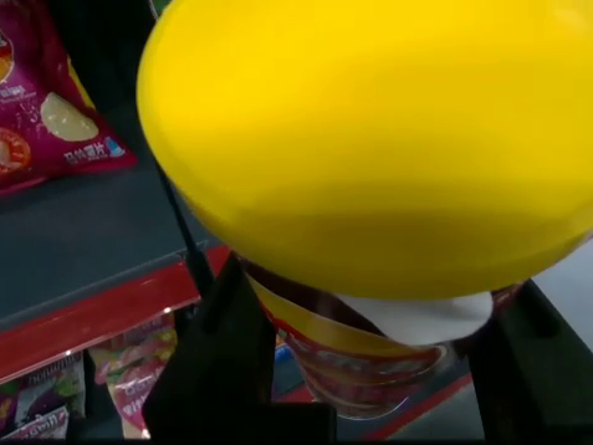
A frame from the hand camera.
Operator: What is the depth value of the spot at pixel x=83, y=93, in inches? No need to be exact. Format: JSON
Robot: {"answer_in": 18}
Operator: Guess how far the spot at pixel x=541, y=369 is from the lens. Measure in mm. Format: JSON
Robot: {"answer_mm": 78}
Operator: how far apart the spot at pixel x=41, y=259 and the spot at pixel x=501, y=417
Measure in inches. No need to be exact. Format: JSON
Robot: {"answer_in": 15}
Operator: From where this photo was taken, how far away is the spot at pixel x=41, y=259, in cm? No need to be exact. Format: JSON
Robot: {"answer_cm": 36}
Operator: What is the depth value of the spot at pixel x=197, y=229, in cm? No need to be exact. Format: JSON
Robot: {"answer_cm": 36}
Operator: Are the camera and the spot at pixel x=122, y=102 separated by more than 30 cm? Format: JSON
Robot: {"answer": true}
